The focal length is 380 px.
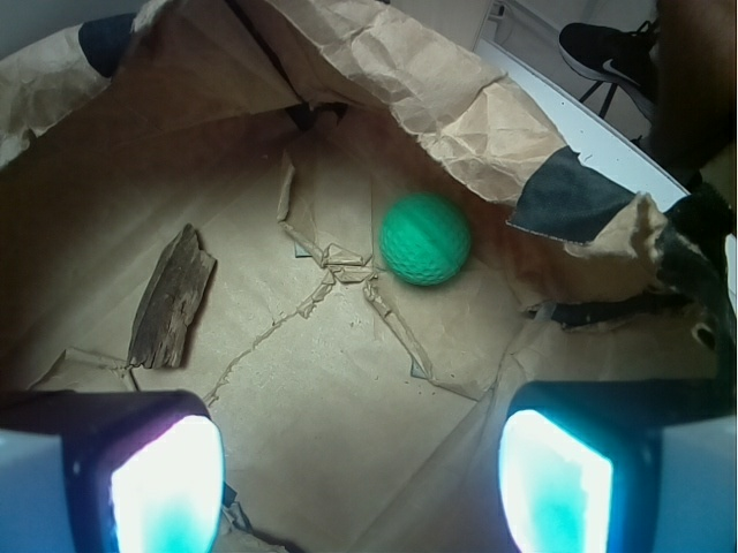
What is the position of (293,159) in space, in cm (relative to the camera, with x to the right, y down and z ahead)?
(-3.0, -6.3, 19.5)

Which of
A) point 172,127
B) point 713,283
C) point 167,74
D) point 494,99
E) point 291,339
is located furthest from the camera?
point 291,339

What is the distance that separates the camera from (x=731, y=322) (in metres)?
0.066

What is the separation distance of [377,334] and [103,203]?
0.469ft

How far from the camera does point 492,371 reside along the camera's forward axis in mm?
174

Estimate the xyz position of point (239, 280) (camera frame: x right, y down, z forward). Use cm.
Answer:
(-5.5, -0.1, 18.8)

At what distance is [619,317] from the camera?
0.389 feet

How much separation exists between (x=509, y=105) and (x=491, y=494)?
0.511 feet

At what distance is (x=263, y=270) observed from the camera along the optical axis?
18.9cm

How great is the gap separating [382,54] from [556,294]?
116 millimetres

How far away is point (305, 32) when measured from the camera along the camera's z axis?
0.316 ft

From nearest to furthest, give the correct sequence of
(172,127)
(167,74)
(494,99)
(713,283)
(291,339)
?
(713,283), (494,99), (167,74), (172,127), (291,339)

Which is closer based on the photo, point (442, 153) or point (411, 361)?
point (442, 153)

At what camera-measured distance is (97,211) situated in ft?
0.564

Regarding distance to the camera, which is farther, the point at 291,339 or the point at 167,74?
the point at 291,339

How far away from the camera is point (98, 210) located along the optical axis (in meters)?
0.172

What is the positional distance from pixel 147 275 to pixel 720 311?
0.208 m

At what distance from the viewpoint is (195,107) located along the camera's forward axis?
0.141m

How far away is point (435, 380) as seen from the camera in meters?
0.174

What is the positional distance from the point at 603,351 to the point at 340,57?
0.127m

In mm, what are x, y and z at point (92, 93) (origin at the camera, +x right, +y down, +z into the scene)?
(-76, -55, 105)

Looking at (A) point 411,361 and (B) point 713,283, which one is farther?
(A) point 411,361

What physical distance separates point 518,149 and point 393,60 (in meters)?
0.038
